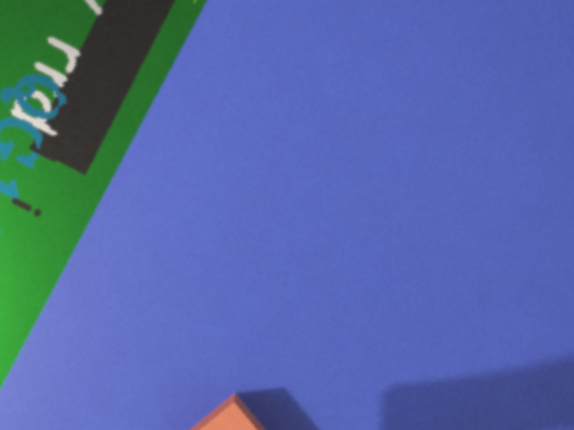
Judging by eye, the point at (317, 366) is 0.235 m from the camera.
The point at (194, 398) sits 0.233 m from the camera.
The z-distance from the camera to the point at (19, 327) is 0.232 m.
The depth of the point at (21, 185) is 0.234 m.
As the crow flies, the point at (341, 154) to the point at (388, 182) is 0.016 m.
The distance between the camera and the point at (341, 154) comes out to 0.239 m.
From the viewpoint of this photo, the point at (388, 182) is 0.239 m away.
